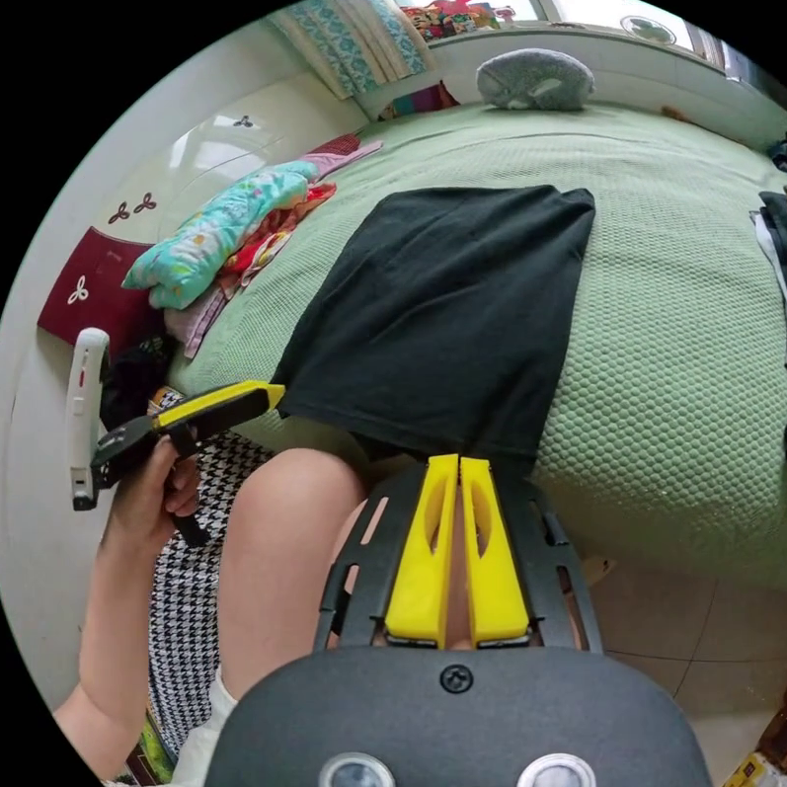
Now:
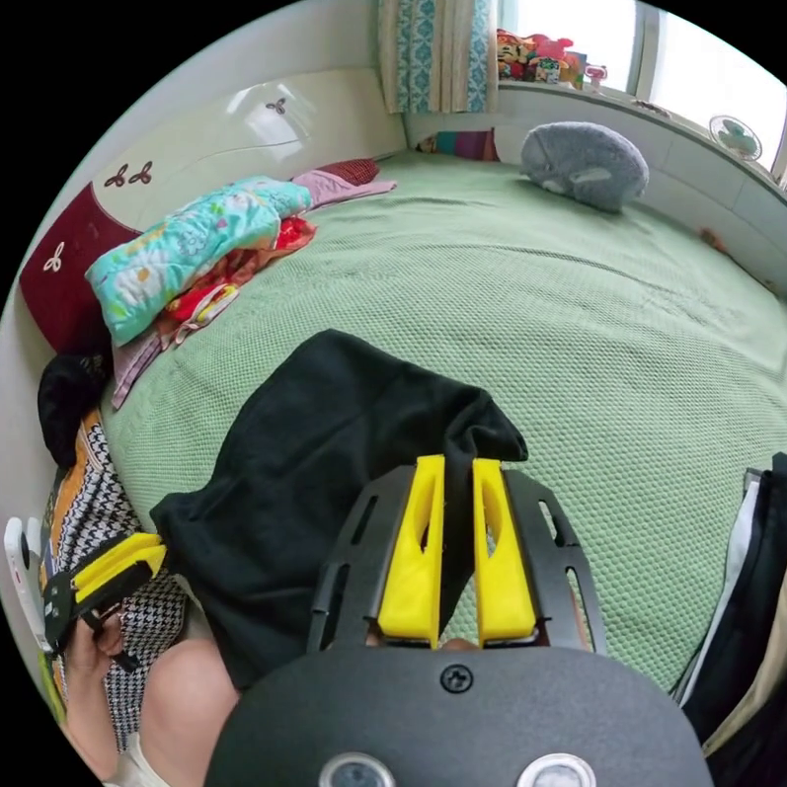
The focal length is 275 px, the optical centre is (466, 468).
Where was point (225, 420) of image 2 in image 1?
[325, 273]
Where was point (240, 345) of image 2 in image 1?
[317, 242]
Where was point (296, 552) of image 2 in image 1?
[431, 279]
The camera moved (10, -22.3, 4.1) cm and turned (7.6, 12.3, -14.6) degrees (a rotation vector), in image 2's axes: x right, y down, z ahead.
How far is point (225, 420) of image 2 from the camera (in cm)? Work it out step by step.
In image 1: (325, 273)
Lens distortion: too large to triangulate
Depth ~ 25.2 cm
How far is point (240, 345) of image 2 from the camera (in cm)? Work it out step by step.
In image 1: (317, 242)
Lens distortion: too large to triangulate
Depth ~ 29.3 cm
